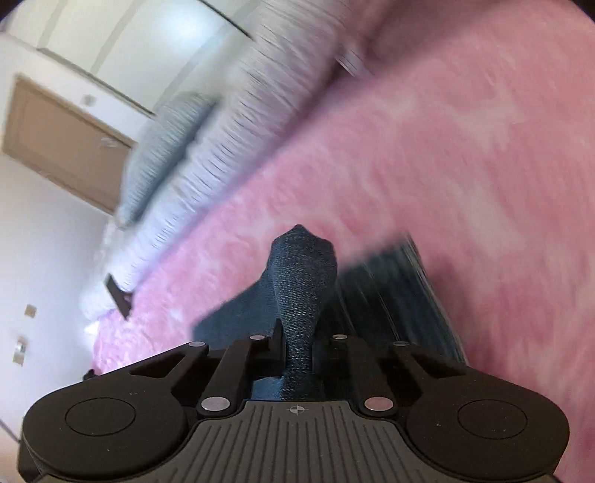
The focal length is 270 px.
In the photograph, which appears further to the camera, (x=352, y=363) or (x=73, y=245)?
(x=73, y=245)

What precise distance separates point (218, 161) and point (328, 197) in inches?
11.02

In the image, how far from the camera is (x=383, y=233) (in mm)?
252

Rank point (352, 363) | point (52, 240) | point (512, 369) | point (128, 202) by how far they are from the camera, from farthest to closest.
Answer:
point (52, 240) > point (128, 202) > point (512, 369) > point (352, 363)

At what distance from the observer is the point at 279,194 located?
406 mm

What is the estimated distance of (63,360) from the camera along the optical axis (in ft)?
4.908

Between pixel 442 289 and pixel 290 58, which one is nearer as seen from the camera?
pixel 442 289

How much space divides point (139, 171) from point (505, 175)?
777mm

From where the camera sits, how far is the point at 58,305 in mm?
1668

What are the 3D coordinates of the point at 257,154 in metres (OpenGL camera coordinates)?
(-0.056, 0.195, -0.480)

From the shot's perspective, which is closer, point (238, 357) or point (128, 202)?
point (238, 357)

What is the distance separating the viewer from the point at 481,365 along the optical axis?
0.150m

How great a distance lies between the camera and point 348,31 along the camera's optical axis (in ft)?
1.100

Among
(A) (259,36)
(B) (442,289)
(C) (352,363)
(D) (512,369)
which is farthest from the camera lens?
(A) (259,36)

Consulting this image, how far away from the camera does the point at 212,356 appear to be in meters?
0.084

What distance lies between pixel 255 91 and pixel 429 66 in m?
0.279

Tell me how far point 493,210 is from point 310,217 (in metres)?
0.209

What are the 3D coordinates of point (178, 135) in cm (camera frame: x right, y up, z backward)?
(-27.6, 31.8, -61.2)

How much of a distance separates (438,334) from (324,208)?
8.05 inches

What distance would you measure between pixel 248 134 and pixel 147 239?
40.3cm

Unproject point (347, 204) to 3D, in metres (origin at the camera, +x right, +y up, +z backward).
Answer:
(0.064, 0.064, -0.299)

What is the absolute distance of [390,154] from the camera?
0.921ft

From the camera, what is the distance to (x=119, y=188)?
2.201 m
